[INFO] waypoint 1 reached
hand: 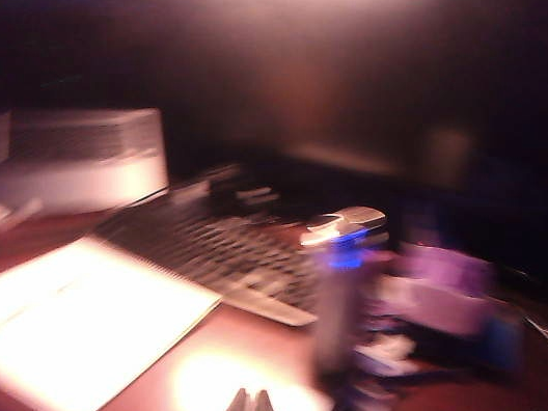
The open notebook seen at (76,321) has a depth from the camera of 64.3 cm.
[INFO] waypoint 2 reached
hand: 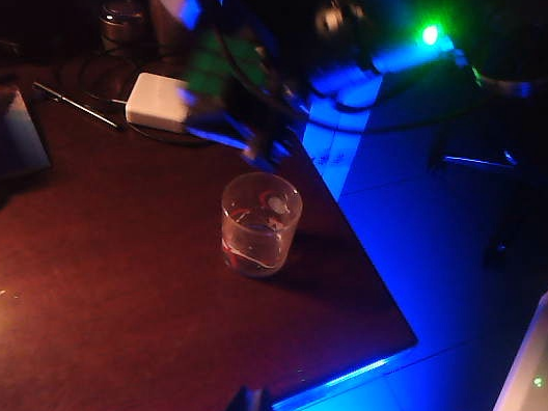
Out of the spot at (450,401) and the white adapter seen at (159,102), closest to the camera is the white adapter seen at (159,102).
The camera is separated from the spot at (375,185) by 173.7 cm.
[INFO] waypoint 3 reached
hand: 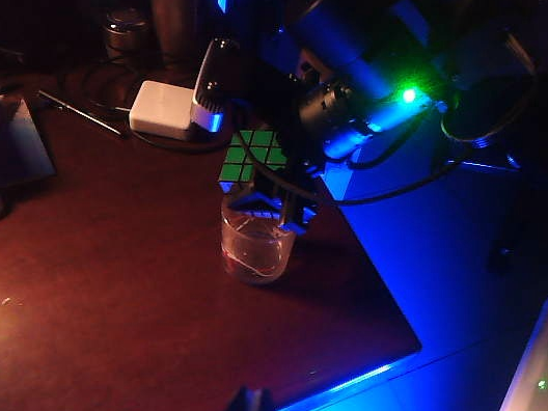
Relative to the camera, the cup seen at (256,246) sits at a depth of 46.1 cm.
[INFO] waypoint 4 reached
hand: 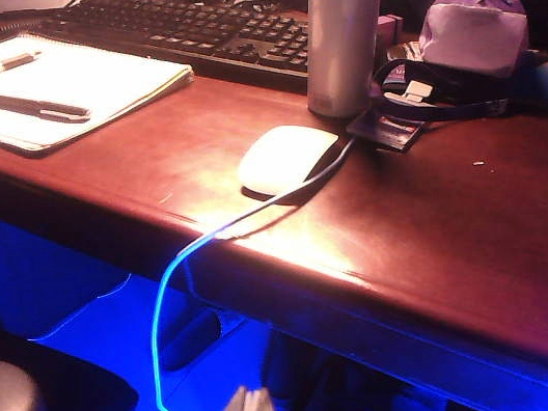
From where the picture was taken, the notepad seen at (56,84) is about 53.6 cm away.
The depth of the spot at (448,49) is 50.6 cm.
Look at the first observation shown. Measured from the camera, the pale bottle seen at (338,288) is 52.8 cm away.
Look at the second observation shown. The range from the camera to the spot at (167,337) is 46.7 cm.
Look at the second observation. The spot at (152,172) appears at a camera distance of 59.1 cm.
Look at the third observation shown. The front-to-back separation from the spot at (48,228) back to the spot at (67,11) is 18.9 cm.
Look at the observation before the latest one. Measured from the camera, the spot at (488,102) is 28.0 cm away.
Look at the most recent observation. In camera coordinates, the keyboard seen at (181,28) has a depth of 64.4 cm.
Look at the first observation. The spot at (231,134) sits 94.9 cm from the camera.
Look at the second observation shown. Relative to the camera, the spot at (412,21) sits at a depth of 24.2 cm.
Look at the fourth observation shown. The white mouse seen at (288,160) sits 38.0 cm from the camera.
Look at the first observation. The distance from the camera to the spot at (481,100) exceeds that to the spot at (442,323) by 10.7 cm.
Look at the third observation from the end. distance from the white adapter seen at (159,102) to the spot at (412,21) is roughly 44.7 cm
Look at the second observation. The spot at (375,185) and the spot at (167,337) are 137.3 cm apart.
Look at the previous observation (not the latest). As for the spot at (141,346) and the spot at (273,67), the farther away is the spot at (141,346).
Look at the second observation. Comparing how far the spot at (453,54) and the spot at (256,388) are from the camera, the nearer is the spot at (453,54).
